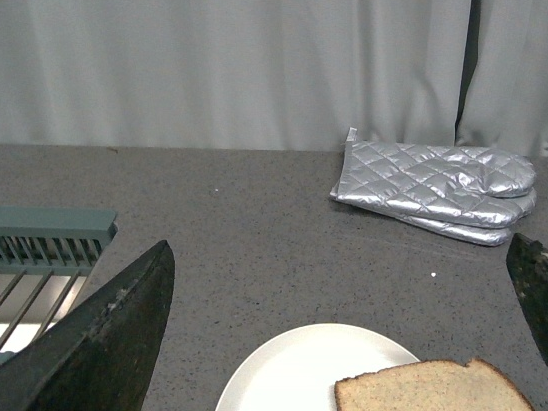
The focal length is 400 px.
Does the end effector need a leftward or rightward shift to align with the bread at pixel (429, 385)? right
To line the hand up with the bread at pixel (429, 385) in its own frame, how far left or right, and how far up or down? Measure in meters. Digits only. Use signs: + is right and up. (0.091, -0.225)
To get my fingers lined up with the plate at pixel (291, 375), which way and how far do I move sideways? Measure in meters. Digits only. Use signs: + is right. -0.016
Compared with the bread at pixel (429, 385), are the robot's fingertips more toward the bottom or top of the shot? top
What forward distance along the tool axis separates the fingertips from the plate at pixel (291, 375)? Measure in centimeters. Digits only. 13.0
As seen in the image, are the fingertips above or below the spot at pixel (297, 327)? above
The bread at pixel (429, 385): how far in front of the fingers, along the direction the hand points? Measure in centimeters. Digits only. 10.5
